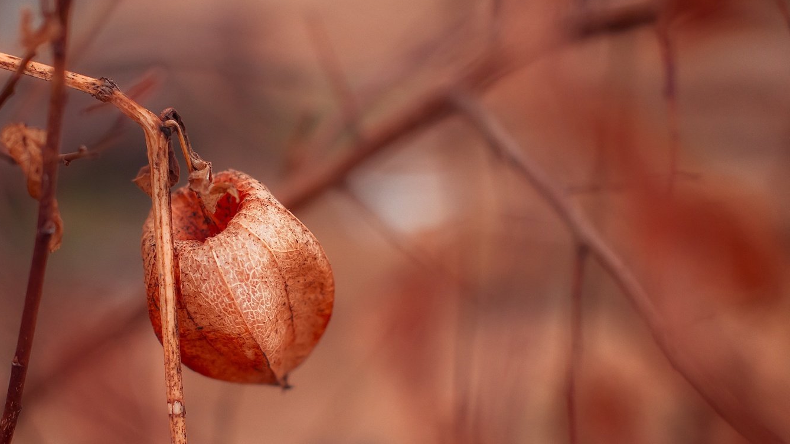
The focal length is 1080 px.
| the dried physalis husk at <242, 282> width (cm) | 2.6 |
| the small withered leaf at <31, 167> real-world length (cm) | 1.9 |
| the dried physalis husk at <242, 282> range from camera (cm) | 15.3 |
